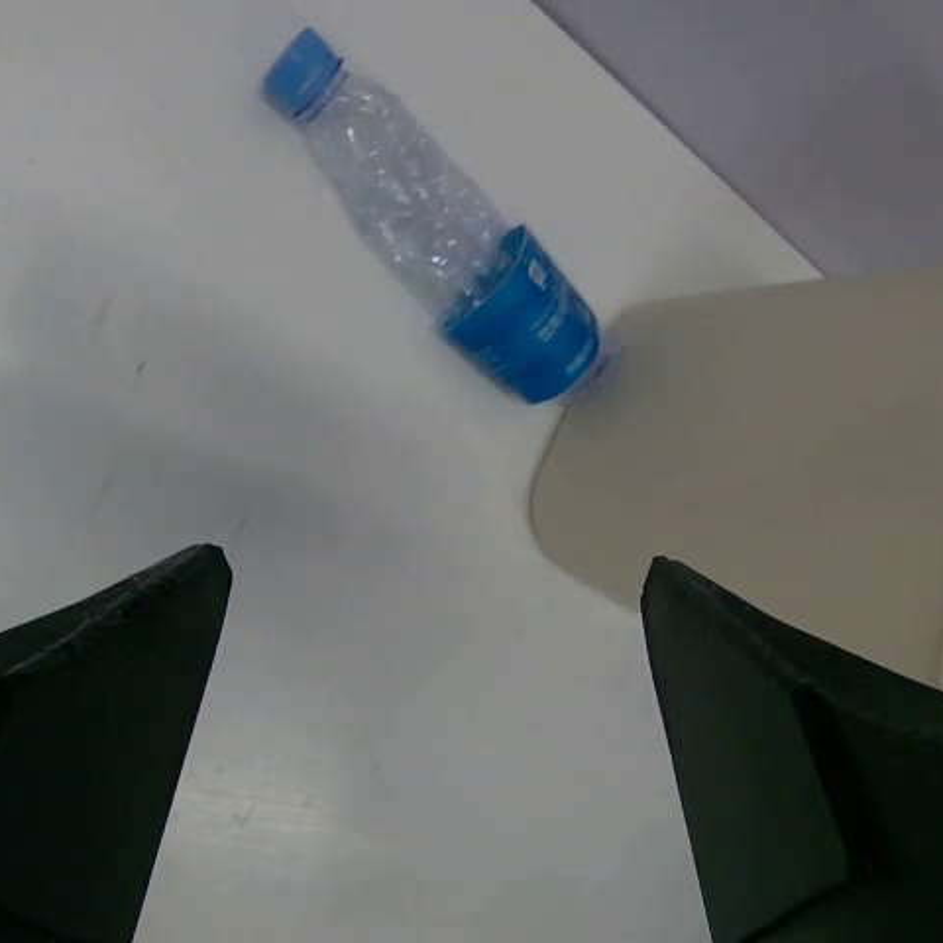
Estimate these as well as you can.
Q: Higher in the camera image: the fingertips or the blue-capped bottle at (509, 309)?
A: the blue-capped bottle at (509, 309)
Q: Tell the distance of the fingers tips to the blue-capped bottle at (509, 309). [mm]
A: 245 millimeters
